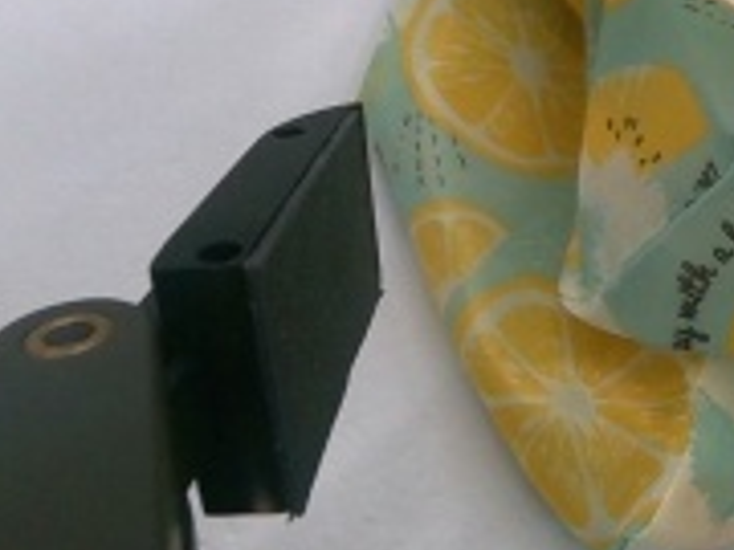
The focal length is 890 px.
Say the depth of pixel 389,450. Give it in inches. It's roughly 6.5 in from the lens.
Can you measure pixel 291,30 to pixel 438,380 in inches? roughly 3.3 in
Of pixel 581,344 and pixel 344,197, which sits deeper in the scene? Pixel 581,344, it's more distant.
Pixel 581,344 is how far from pixel 601,270 in inches? About 0.5 in apart.
